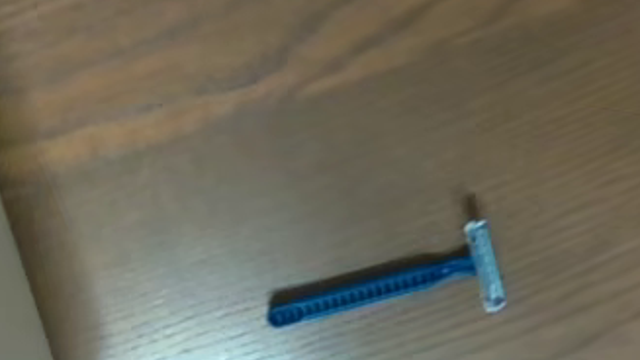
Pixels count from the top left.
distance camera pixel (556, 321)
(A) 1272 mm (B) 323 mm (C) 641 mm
(B)

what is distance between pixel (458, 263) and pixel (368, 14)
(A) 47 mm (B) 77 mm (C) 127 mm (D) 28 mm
(C)

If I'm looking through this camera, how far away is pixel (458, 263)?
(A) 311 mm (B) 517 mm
(A)

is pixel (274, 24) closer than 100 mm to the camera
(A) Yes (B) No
(B)

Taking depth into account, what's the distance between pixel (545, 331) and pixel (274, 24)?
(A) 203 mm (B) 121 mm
(A)

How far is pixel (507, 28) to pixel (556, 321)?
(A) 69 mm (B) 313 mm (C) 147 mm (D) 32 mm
(C)

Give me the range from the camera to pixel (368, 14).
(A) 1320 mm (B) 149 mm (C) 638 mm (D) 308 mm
(D)

